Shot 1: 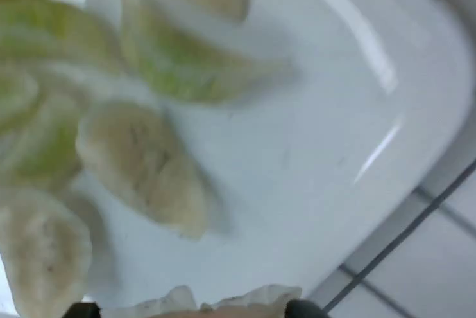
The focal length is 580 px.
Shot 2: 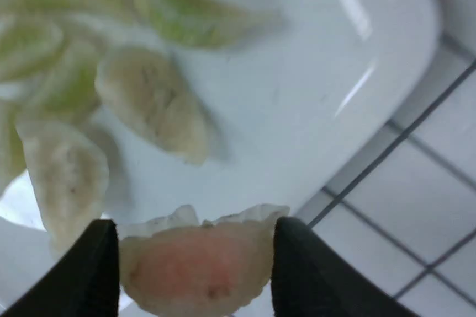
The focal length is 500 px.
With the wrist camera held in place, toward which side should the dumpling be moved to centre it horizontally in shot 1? right
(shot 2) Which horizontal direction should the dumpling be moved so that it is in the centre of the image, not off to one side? right
